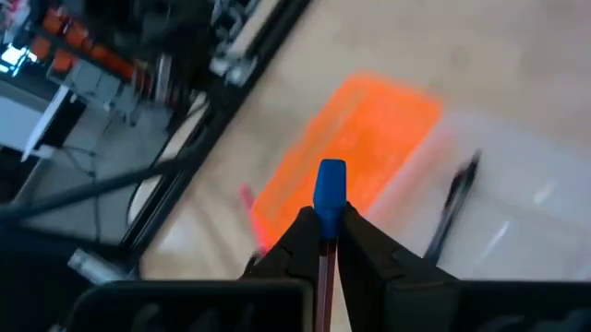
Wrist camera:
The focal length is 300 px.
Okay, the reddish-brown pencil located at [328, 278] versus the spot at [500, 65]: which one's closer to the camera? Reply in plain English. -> Between the reddish-brown pencil located at [328, 278] and the spot at [500, 65], the one more in the foreground is the reddish-brown pencil located at [328, 278].
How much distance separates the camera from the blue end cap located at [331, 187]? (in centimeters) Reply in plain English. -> The distance between the lens and the blue end cap located at [331, 187] is 10.0 cm.
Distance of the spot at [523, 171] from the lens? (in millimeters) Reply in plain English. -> The spot at [523, 171] is at a depth of 231 mm.
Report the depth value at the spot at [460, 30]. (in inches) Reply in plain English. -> Measured from the camera, the spot at [460, 30] is 12.4 in away.
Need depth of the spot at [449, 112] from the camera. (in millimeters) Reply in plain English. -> The spot at [449, 112] is at a depth of 289 mm.
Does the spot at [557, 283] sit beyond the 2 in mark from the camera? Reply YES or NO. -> NO
